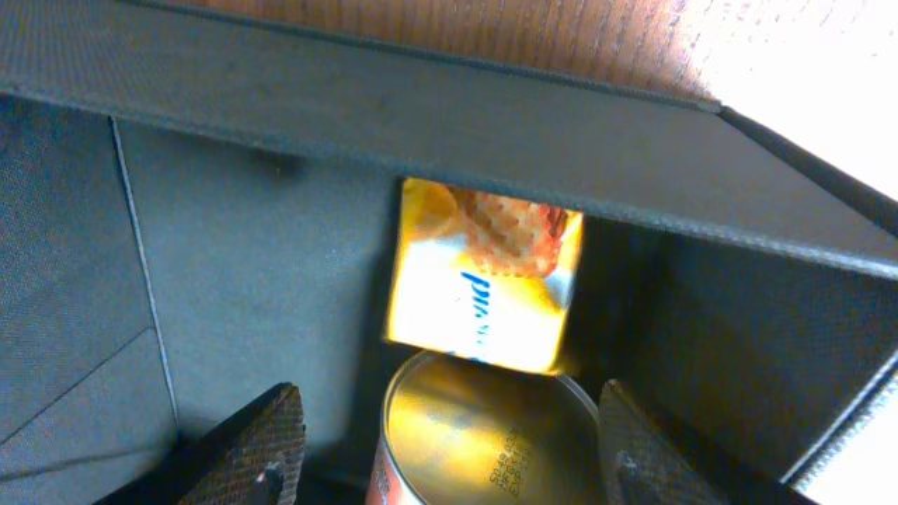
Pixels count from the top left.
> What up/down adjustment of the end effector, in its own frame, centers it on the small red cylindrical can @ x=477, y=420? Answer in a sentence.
The up/down move of the end effector in its own frame that lines it up with the small red cylindrical can @ x=477, y=420 is 2.3 centimetres down.
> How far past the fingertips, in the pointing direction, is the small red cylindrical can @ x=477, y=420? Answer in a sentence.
Along the gripper's pointing direction, the small red cylindrical can @ x=477, y=420 lies ahead of the fingertips by 2.2 centimetres.
